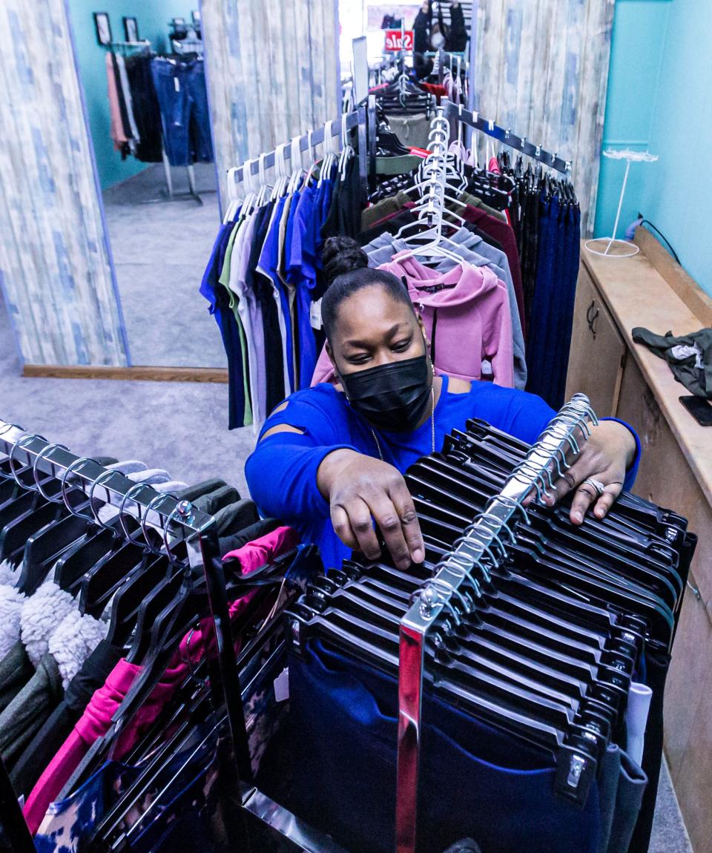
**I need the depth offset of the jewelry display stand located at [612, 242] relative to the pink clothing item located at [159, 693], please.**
2.04 m

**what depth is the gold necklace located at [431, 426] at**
1.60 m

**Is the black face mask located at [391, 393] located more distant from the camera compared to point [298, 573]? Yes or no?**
Yes

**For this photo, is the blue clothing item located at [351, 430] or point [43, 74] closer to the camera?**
The blue clothing item located at [351, 430]

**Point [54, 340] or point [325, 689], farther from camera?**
Point [54, 340]

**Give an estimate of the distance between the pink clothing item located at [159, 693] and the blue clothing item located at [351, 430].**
0.58 m

